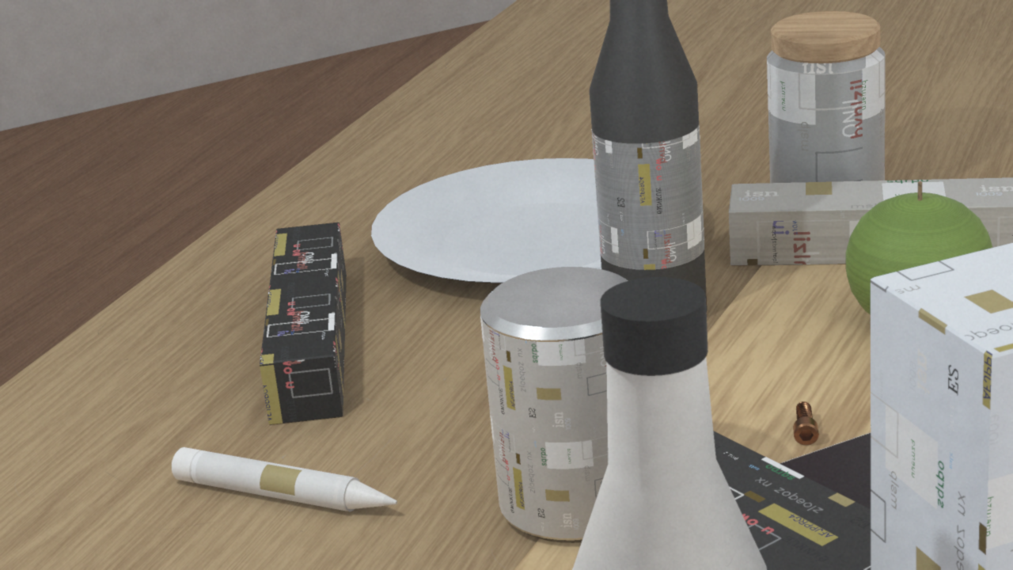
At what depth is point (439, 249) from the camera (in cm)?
114.0

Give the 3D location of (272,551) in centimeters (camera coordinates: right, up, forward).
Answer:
(-11.0, -12.5, 83.4)

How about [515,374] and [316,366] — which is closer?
[515,374]

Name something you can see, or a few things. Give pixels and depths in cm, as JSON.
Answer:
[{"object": "marker", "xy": [275, 480], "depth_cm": 86.8}, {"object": "can", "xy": [548, 397], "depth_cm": 78.3}]

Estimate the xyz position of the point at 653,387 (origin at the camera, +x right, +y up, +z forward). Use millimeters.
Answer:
(41, -29, 500)

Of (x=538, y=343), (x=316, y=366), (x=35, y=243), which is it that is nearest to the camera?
(x=538, y=343)

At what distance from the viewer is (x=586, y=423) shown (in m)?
0.79

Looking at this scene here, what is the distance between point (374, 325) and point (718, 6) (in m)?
0.69

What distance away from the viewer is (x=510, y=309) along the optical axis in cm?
79.4

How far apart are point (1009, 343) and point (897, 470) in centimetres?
7.1

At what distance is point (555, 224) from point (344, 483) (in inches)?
14.05

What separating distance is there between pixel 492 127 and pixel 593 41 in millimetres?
229

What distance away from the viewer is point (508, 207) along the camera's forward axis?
1.20m

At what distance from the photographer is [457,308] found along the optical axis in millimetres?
1067

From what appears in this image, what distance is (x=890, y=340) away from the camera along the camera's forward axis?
0.51m

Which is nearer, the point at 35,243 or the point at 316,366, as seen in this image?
the point at 316,366

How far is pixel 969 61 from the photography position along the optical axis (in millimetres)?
1418

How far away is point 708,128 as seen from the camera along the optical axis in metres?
1.32
